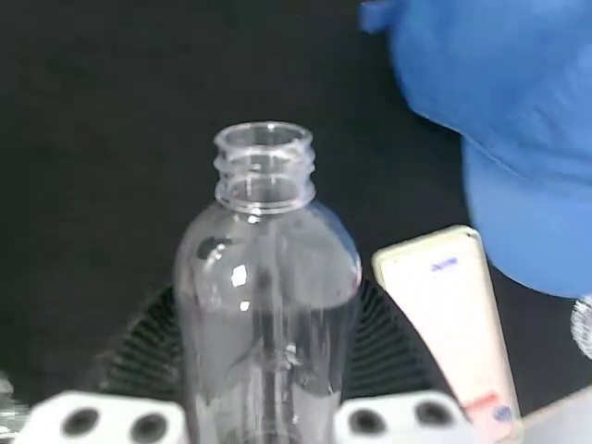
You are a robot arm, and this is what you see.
Is the spot at (215, 307) more in the foreground than the spot at (588, 141)?
yes
depth from camera for the cream tube seen at (444, 315)
0.287 m
How far off is the cream tube seen at (444, 315) from the spot at (492, 26)?
0.179 m
From where this photo was taken, how far away is the spot at (577, 190)?
0.257 m
is the spot at (518, 186) more distant from the lens than the spot at (492, 26)
yes
